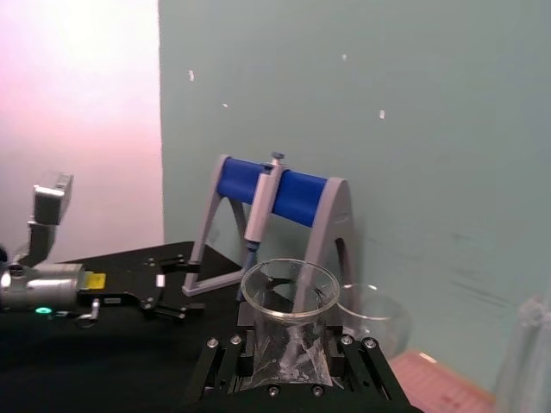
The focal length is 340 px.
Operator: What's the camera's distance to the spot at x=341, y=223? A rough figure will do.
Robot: 45cm or so.
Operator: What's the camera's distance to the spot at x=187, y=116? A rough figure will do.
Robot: 94cm or so.
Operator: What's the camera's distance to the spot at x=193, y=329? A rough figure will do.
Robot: 55cm or so.
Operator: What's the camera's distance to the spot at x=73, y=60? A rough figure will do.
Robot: 91cm or so.
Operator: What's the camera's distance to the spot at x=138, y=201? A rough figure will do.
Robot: 111cm or so.
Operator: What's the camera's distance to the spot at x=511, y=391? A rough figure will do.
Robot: 37cm or so.
